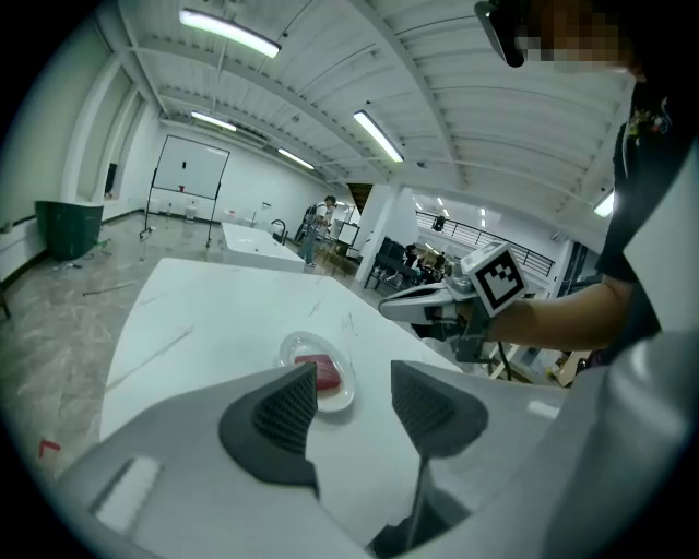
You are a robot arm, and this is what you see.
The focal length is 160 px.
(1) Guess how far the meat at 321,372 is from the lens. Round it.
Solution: around 0.26 m
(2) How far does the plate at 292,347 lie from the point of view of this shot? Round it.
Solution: around 0.30 m
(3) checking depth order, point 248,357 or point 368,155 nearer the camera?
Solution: point 248,357
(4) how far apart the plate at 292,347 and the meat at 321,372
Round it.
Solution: around 0.08 m
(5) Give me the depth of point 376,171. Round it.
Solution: around 4.04 m
